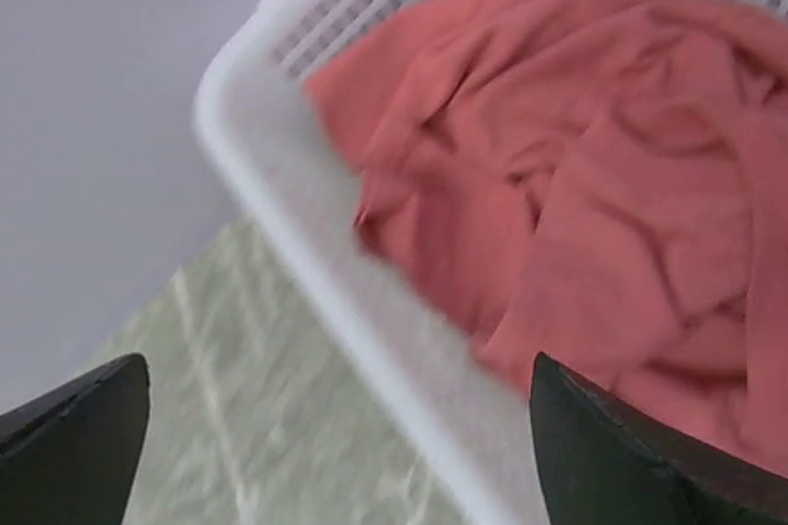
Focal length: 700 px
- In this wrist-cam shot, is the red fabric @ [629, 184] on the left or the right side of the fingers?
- right
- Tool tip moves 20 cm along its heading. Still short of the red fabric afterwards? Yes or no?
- no
